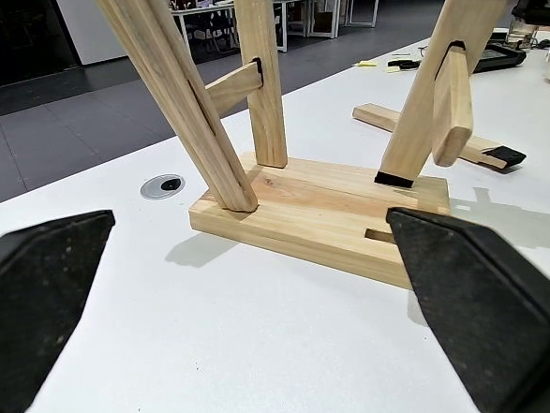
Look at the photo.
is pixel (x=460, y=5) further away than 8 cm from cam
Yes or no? yes
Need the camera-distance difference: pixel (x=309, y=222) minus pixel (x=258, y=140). -6.4 cm
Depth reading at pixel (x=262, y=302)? 22.6 cm
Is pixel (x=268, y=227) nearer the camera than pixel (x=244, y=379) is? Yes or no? no
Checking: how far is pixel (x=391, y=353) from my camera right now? 19.0 cm
